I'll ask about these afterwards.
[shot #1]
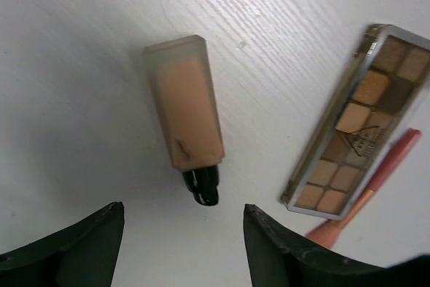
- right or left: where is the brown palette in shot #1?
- Right
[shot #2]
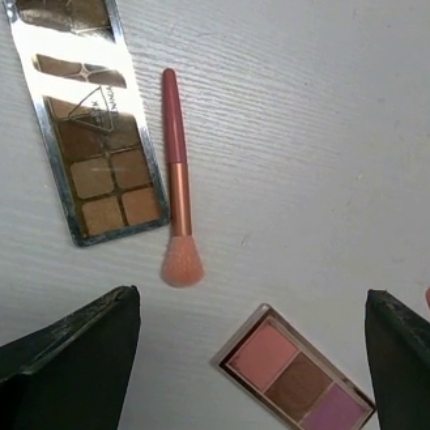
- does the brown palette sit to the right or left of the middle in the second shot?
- Left
